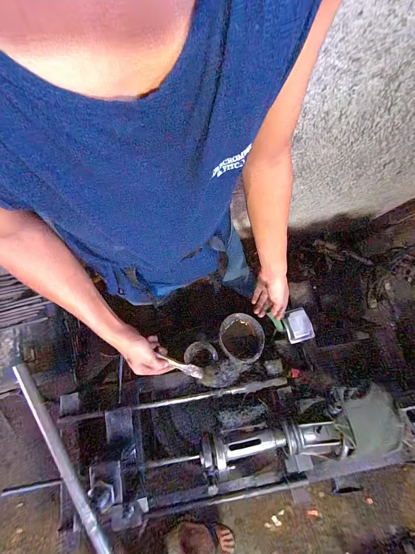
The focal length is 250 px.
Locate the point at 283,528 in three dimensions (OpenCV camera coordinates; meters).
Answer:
(0.325, 1.073, 1.086)

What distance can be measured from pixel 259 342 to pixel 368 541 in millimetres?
1186

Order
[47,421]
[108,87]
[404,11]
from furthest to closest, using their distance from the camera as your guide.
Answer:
1. [404,11]
2. [47,421]
3. [108,87]

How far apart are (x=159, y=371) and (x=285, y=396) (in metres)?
0.30

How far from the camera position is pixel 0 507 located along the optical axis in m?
1.05

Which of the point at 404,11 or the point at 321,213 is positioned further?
the point at 321,213

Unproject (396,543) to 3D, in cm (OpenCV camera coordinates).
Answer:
(79.4, 112.1, 106.9)

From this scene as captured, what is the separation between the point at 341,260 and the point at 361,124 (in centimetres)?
73.9

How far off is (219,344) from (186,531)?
976 mm

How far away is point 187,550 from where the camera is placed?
1.02m

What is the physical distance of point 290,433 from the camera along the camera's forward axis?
515 millimetres

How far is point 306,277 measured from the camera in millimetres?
1365

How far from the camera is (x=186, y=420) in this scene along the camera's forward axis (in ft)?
1.85

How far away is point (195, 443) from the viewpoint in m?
0.54

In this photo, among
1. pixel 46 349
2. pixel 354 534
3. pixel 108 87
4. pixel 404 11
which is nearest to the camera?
pixel 108 87

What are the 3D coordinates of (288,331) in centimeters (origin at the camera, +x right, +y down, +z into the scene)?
(22.0, 14.7, 69.1)

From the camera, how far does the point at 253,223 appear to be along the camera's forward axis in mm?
487

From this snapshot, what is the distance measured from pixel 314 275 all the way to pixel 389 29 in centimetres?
100.3

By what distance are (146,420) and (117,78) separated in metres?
0.61

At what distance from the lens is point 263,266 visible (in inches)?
21.15

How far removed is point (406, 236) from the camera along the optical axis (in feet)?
4.23

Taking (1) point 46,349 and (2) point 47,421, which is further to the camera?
(1) point 46,349

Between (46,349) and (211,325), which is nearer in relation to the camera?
(211,325)
